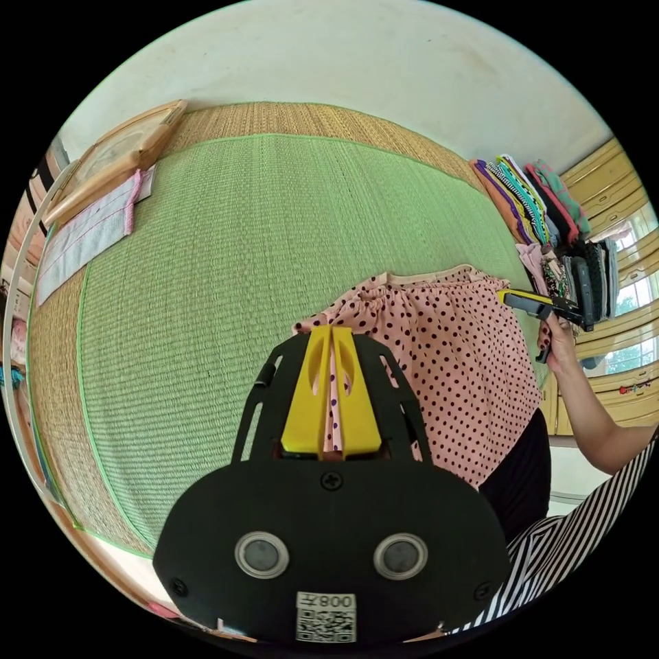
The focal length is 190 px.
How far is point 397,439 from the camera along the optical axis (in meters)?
0.06

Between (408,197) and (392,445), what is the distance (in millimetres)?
446

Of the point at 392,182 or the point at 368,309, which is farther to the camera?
the point at 392,182

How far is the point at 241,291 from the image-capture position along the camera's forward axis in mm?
207

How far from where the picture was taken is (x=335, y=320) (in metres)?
0.21

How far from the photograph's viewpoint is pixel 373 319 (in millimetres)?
225

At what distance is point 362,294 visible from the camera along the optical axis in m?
0.23

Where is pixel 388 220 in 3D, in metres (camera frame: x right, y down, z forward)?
(0.097, -0.200, 0.292)

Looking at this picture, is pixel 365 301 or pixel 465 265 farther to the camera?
pixel 465 265

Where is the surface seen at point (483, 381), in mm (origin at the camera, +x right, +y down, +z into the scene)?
(272, 80, 279)

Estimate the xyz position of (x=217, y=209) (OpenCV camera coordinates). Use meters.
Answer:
(-0.163, -0.181, 0.211)

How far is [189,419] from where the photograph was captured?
168mm

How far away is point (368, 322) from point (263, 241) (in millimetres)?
170

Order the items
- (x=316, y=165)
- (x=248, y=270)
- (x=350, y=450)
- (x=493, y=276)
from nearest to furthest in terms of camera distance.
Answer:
(x=350, y=450), (x=248, y=270), (x=316, y=165), (x=493, y=276)

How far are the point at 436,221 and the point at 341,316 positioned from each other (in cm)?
33.5

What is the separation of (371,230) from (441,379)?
0.816 ft

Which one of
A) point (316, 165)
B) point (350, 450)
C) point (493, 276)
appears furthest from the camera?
point (493, 276)

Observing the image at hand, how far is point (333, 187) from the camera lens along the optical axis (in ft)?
0.89

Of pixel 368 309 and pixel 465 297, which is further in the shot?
pixel 465 297

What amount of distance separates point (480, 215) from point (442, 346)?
0.55 meters

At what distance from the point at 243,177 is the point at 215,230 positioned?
0.389 feet

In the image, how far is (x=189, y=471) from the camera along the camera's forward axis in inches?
6.10

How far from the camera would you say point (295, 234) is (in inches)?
9.33
